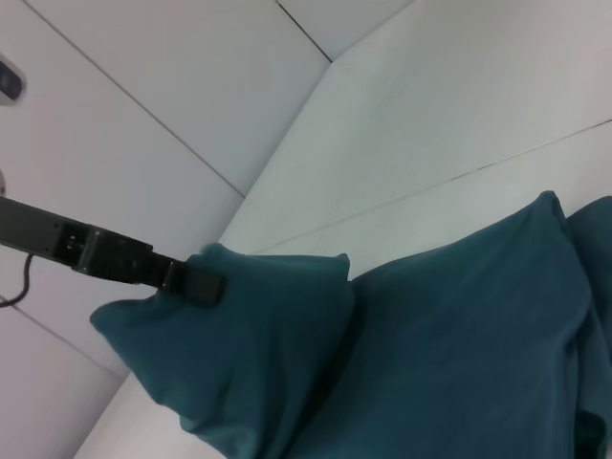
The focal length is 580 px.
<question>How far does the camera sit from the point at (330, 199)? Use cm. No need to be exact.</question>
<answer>77 cm</answer>
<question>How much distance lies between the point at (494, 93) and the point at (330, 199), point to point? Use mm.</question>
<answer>249 mm</answer>
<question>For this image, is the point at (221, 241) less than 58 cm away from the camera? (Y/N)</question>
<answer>N</answer>
